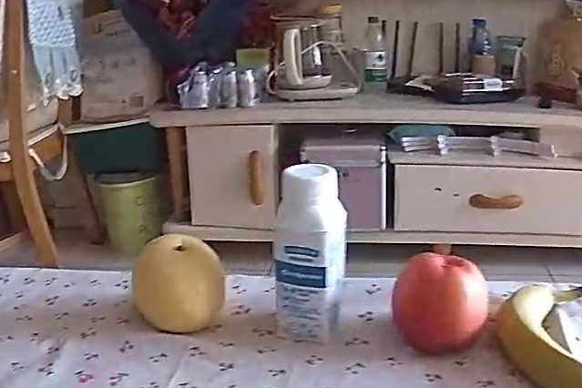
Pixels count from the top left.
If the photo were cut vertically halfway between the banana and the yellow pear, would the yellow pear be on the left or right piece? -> left
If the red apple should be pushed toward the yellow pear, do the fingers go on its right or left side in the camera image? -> right
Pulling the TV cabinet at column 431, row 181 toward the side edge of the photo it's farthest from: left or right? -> left
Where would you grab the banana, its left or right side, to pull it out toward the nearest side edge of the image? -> right
